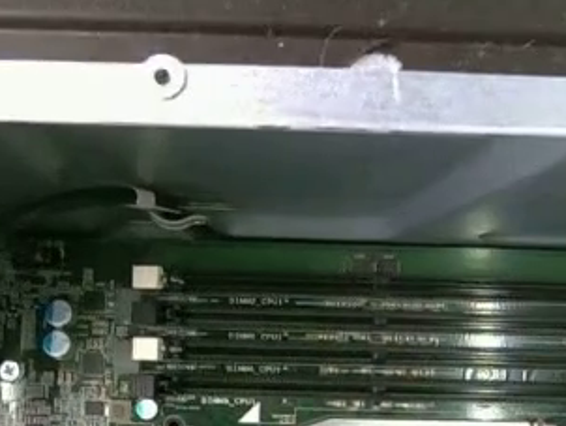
- how far away is the spot at (139, 64) from the camera in this shot
(in centimeters)
- 8.0 centimeters
- Relative to the camera, is the spot at (321, 109) nearer than the spot at (104, 411)? Write 1 for yes and 0 for no.
- 1
- What's the range from the camera to the spot at (443, 308) (centimeters)?
- 23.1 centimeters
- What distance separates the spot at (117, 269) from the camera (centimeters)?
- 22.2 centimeters
- How far from the camera would you say the spot at (162, 353) is (centimeters)?
- 20.5 centimeters
- Tell me if the spot at (291, 372) is beyond 9.4 centimeters from the camera. Write 1 for yes and 0 for no.
- 1
